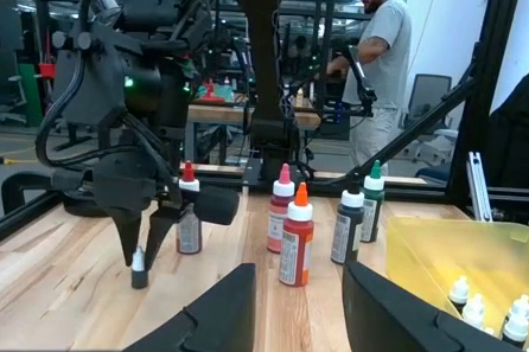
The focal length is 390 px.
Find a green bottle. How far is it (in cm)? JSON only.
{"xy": [374, 185], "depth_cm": 54.6}
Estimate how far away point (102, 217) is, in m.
0.60
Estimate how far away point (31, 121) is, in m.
3.87
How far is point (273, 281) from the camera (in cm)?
45.6
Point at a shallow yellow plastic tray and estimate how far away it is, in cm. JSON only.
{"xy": [514, 263], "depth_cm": 48.9}
